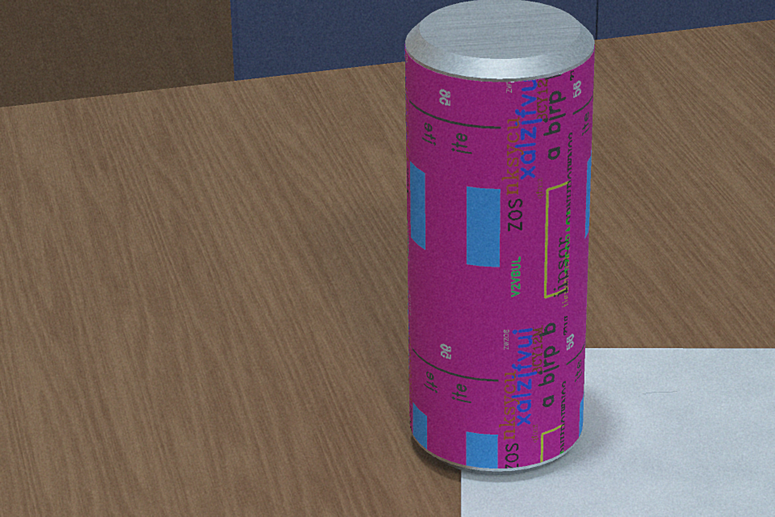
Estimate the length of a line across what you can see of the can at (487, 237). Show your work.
Physical span ≈ 5.2 cm
Edge pixels: (407, 237), (588, 237)
Span in the image = 588 - 407 = 181 px
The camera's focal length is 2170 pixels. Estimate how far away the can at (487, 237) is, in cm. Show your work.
Distance = focal length * physical span / span in the image = 2170 * 5.2 / 181 = 62.3 cm
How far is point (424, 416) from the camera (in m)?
0.65
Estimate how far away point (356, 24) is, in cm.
203.1
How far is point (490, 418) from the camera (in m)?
0.64
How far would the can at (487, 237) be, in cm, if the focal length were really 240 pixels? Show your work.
Distance = focal length * physical span / span in the image = 240 * 5.2 / 181 = 6.9 cm
